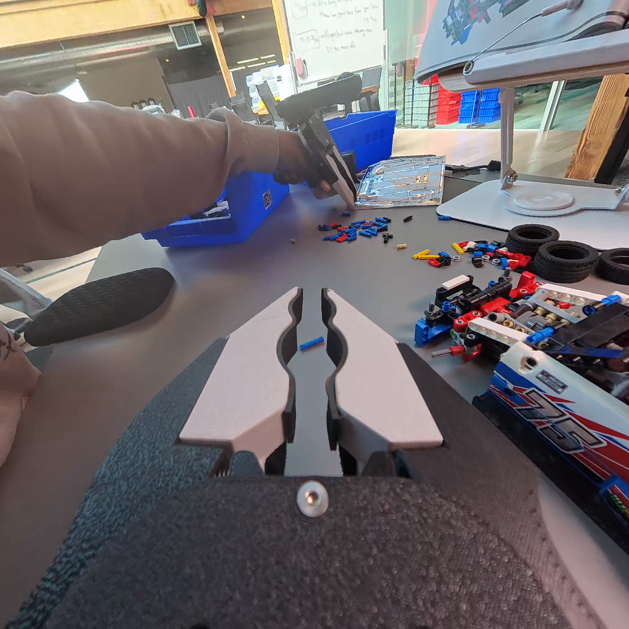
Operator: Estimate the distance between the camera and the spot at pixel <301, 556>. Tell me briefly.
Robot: Around 43 mm.
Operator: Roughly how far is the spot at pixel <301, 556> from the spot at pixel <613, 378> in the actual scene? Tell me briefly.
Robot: They're about 168 mm apart.
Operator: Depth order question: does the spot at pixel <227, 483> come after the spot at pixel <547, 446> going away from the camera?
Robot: No
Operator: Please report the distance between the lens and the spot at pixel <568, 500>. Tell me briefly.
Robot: Roughly 134 mm from the viewpoint.
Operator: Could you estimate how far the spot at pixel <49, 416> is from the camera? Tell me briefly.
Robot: Depth: 245 mm.
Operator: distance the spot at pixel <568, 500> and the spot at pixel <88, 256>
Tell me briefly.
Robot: They're about 3769 mm apart.
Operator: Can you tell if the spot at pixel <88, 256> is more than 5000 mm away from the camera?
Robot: No
